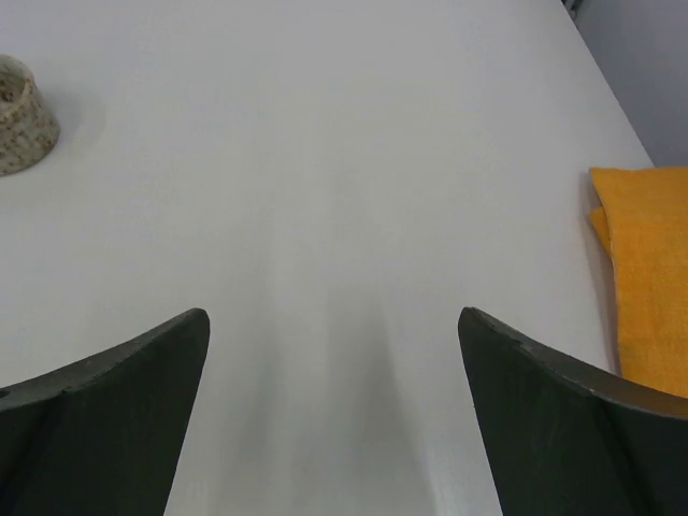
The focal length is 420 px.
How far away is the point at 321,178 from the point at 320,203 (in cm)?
2.0

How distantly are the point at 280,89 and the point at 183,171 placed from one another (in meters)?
0.102

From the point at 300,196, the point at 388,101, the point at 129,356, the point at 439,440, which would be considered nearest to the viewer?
the point at 129,356

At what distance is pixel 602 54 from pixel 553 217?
0.228 metres

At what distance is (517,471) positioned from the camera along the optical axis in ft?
0.339

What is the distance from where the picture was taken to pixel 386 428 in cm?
20.4

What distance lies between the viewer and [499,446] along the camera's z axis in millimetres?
115

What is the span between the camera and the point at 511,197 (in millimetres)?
282

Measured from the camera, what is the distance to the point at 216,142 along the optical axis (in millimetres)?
290

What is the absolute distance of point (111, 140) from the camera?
285mm

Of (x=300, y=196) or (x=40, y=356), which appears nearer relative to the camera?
(x=40, y=356)

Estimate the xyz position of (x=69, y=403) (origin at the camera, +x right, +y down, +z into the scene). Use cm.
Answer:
(-4.9, 2.5, 7.4)

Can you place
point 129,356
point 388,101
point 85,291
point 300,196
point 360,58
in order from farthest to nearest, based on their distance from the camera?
point 360,58, point 388,101, point 300,196, point 85,291, point 129,356

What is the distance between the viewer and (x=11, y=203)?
25.5 centimetres

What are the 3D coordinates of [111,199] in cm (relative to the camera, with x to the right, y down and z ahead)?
(-14.5, -3.9, 26.1)

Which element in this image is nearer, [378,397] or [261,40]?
[378,397]

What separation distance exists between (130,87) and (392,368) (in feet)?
0.911

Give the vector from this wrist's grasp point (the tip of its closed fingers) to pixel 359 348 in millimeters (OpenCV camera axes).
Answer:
(12, 26, 74)

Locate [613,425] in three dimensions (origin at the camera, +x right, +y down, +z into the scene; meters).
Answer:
(0.044, 0.027, 0.068)

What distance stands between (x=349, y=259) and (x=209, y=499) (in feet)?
0.459

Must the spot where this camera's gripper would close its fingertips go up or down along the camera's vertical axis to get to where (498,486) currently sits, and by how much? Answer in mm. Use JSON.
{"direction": "down", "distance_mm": 43}

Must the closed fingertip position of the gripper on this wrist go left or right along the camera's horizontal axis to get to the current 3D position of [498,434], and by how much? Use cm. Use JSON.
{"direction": "right", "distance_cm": 4.6}

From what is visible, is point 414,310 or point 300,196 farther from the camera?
point 300,196

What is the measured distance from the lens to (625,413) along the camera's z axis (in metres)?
0.065

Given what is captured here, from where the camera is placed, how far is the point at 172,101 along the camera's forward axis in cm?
30.7

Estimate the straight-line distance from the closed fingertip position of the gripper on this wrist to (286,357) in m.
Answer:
0.080

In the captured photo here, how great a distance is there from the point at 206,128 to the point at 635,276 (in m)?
0.290
